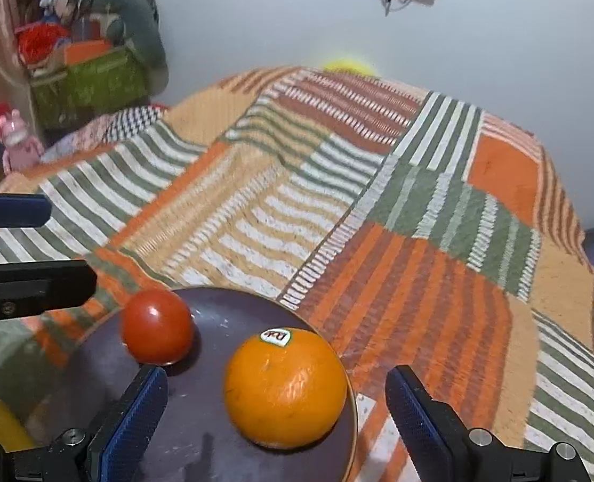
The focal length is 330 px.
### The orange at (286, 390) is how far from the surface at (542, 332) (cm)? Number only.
25.7

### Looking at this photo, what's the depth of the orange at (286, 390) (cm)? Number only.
14.5

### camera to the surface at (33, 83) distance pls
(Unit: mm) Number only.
1043

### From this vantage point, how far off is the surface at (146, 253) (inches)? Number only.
10.4

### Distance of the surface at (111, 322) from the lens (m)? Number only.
0.205

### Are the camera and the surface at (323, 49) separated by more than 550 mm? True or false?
True.

